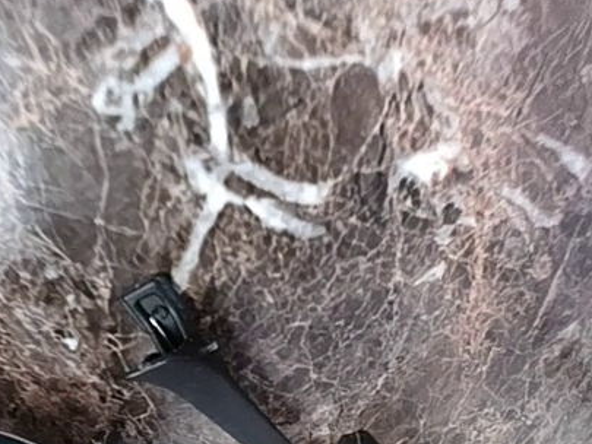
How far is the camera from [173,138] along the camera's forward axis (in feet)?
0.33

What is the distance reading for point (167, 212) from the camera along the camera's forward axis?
10.7 centimetres

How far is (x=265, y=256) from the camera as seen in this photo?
11.7 centimetres

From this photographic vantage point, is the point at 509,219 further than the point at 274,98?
Yes

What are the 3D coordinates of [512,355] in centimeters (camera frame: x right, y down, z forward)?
(7.1, 4.3, 15.0)

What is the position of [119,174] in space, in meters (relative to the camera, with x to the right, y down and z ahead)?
(-0.037, -0.010, 0.102)

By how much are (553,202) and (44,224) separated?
12.8 cm

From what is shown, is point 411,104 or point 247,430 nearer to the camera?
point 411,104

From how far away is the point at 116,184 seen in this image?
0.10 m

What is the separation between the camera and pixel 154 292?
0.371ft

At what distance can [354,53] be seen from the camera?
0.10 metres

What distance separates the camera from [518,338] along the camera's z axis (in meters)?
0.15

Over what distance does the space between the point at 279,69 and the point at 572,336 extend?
133 millimetres

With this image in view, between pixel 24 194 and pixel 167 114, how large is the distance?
3.8cm

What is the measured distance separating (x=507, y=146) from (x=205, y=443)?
122 mm

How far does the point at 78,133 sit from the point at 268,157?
40mm

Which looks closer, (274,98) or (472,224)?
(274,98)

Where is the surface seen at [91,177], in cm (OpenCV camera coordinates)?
(-4.4, -0.9, 10.1)

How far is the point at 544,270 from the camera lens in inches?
5.31

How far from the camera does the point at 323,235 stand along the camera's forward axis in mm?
117
